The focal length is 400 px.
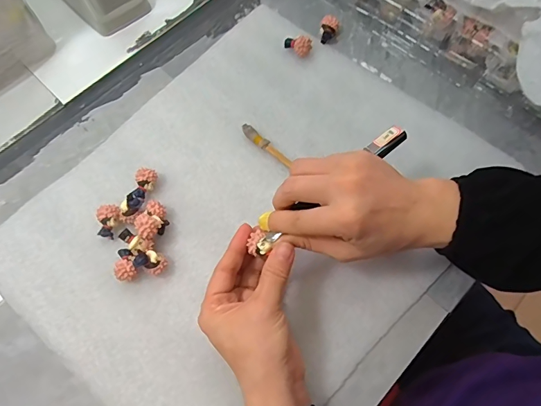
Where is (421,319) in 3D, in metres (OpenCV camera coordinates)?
(0.129, 0.099, 0.341)

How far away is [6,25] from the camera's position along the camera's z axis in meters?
0.407

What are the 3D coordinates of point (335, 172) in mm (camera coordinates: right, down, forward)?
(45, -21, 277)

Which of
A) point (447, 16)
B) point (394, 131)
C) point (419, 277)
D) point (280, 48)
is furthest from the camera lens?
point (280, 48)

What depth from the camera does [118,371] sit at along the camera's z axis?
0.322 metres

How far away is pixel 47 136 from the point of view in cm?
41.7

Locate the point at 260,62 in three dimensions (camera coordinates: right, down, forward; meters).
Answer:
(-0.012, -0.157, 0.444)

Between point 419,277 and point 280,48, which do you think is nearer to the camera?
point 419,277

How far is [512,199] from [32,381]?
0.398 m

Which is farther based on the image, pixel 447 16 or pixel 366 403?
pixel 447 16

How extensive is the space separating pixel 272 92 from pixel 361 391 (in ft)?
0.989

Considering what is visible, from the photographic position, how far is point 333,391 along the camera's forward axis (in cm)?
31.5

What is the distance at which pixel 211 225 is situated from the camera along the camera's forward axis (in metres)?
0.370

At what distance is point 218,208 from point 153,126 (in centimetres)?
12.0

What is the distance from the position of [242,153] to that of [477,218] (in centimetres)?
22.0

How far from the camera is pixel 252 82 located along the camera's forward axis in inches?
17.11

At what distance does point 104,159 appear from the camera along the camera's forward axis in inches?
15.71

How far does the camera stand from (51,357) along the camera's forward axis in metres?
0.327

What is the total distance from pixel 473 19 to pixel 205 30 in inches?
11.40

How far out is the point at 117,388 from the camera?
1.036 ft

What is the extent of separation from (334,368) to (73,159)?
319 millimetres

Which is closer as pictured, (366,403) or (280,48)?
(366,403)

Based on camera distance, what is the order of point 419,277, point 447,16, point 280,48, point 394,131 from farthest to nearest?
point 280,48 → point 447,16 → point 419,277 → point 394,131
